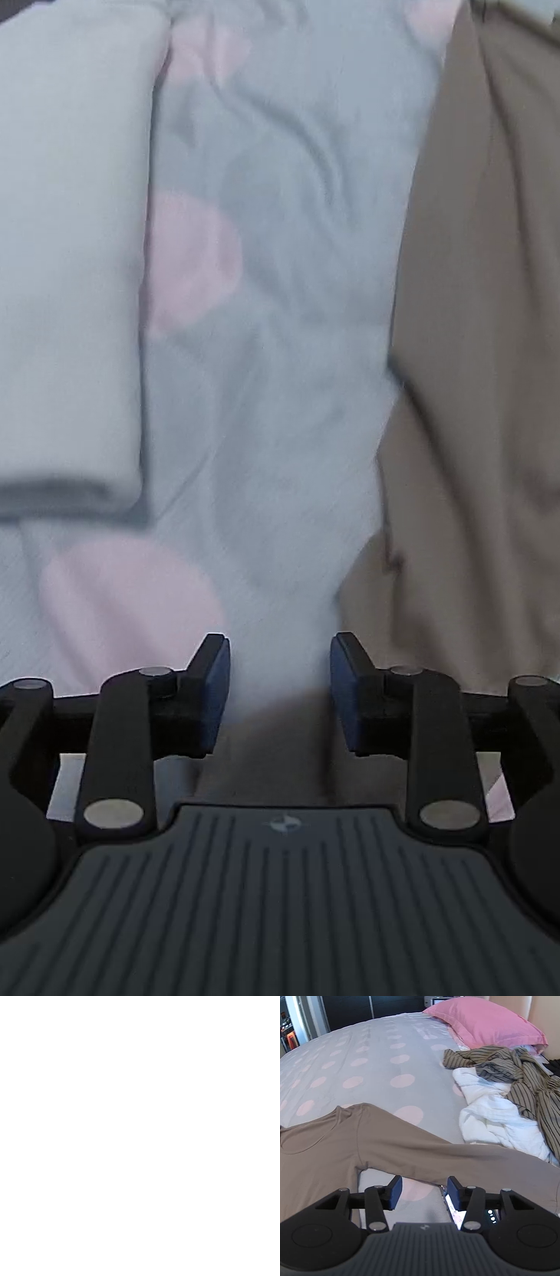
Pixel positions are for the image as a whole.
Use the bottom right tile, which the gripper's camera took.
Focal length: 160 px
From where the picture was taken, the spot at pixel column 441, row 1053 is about 57 cm away.
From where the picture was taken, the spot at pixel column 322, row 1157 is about 31 cm away.
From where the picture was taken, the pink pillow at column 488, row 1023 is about 56 cm away.
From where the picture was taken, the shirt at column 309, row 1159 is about 31 cm away.
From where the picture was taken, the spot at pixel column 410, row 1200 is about 26 cm away.
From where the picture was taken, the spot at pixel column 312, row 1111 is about 42 cm away.
